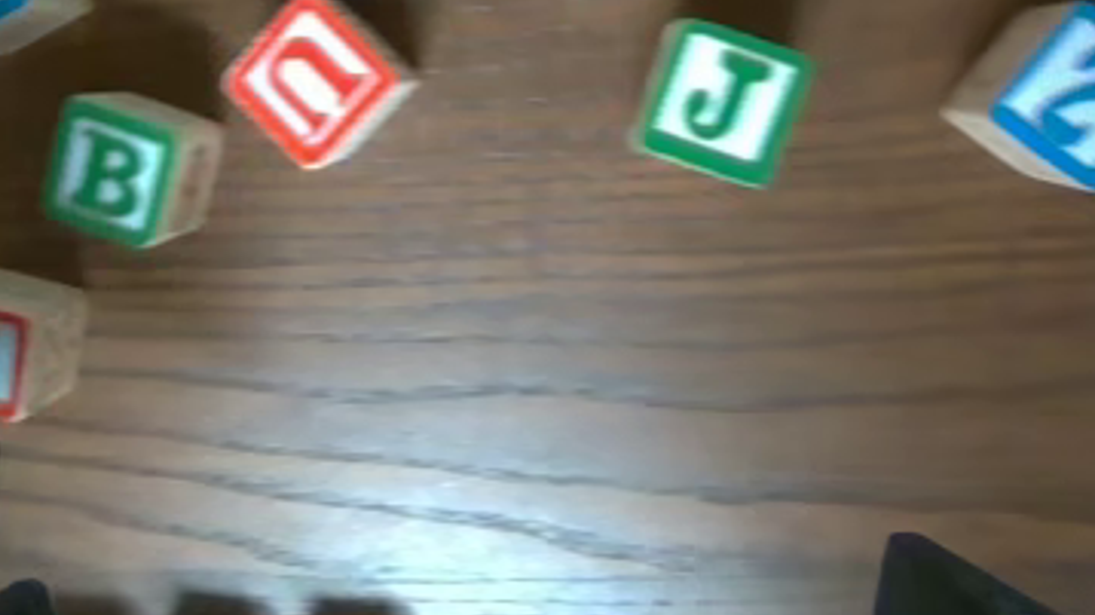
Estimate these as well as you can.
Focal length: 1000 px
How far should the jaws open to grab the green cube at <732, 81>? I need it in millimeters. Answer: 32 mm.
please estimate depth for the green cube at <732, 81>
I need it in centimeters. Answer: 21.4 cm.
